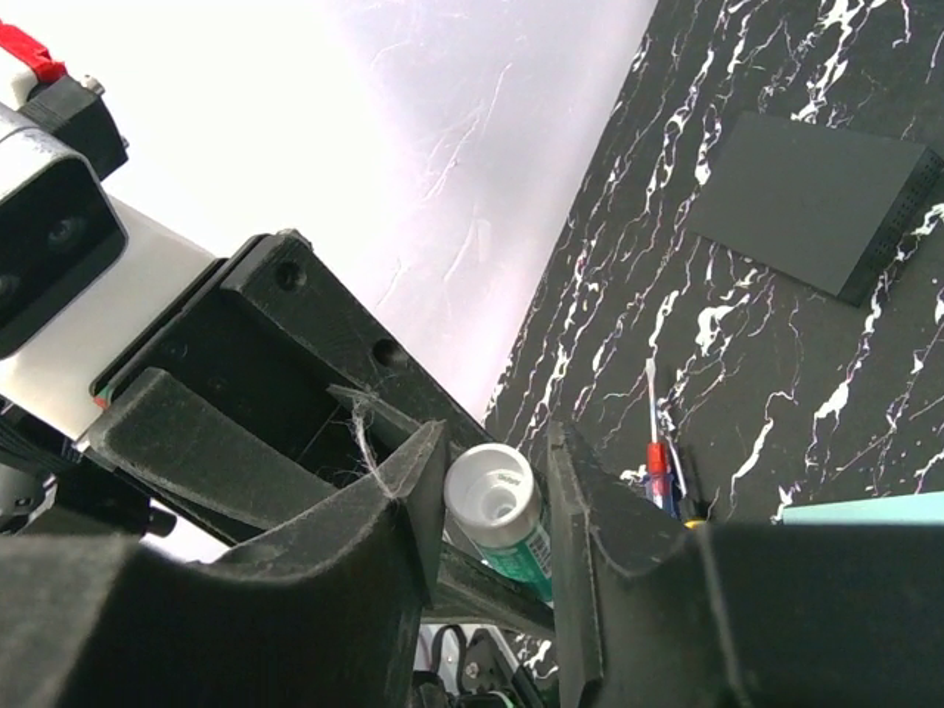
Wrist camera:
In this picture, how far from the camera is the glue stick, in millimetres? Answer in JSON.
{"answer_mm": 139}
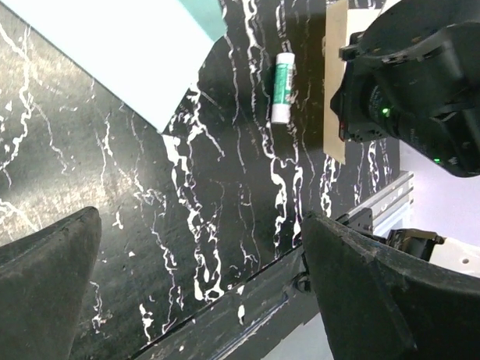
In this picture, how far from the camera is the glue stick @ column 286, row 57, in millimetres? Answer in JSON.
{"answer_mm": 395}
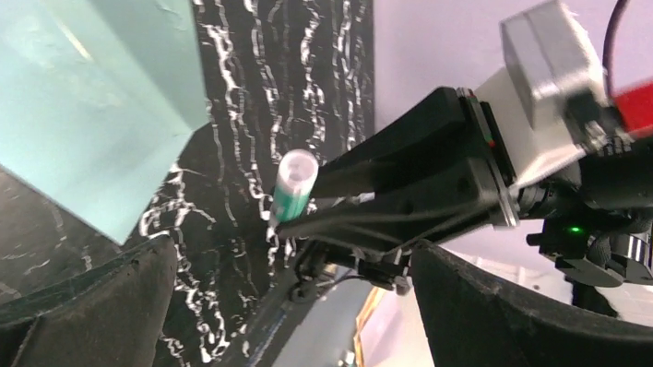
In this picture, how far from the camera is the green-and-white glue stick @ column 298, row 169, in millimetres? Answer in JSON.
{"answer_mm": 201}
